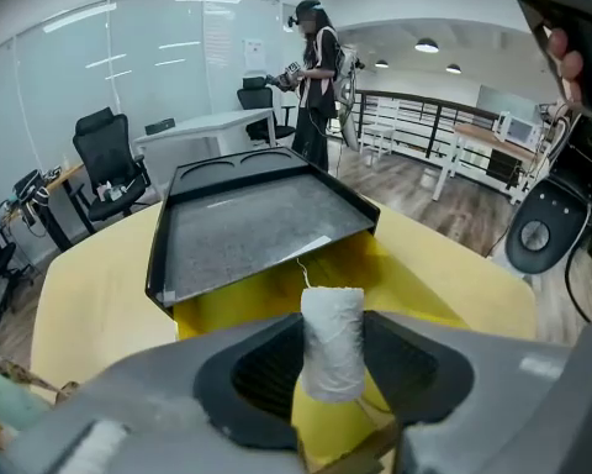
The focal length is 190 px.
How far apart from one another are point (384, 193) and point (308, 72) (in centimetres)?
128.0

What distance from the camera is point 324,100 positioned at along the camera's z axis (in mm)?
1045

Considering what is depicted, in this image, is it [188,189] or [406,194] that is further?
[406,194]

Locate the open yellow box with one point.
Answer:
(246, 311)

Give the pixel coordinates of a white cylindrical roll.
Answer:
[332,336]

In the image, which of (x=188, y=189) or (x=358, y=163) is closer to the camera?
(x=188, y=189)

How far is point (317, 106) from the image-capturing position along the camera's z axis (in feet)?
3.48

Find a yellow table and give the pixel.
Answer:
(88,305)

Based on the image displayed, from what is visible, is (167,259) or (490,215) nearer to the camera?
(167,259)

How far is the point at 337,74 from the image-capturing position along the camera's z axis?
96.8 cm

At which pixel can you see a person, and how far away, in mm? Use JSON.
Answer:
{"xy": [320, 70], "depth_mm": 919}

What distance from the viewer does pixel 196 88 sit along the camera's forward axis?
1.69 m

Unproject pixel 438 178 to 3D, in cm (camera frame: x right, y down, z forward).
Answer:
(178.8, -72.7, 186.1)

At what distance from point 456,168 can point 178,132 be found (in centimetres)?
314.4

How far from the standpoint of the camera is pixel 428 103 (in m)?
1.77

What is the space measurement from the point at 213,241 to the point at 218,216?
0.113 ft

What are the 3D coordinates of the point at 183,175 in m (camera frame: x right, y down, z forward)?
(-0.167, -0.085, 0.250)

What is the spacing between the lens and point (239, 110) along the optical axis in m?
2.11

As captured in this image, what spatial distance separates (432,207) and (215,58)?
9.520 ft

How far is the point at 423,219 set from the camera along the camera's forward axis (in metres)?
1.34

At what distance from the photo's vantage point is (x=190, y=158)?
2070 millimetres
